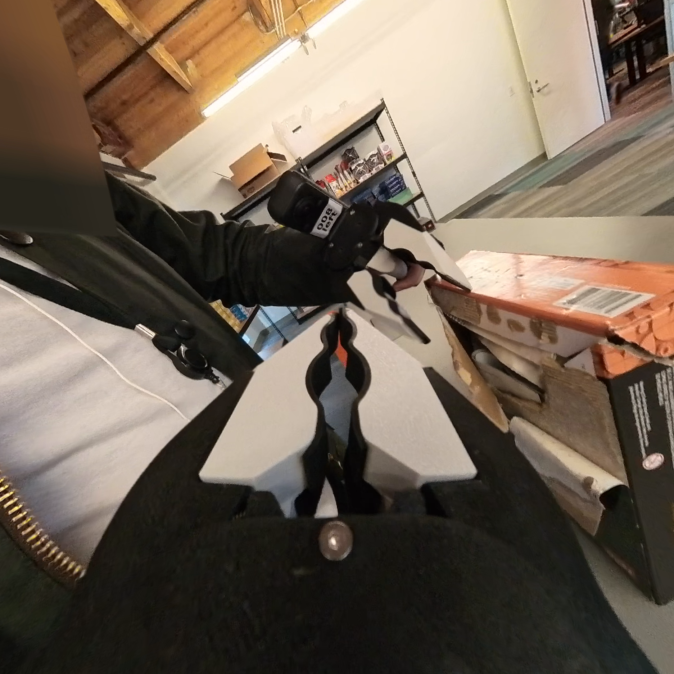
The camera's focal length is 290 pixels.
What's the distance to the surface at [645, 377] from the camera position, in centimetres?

14.1 cm

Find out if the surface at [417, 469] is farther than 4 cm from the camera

yes

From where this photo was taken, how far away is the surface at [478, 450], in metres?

0.069 m

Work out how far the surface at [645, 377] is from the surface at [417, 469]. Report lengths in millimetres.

155 mm

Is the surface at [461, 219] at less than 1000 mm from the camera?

no

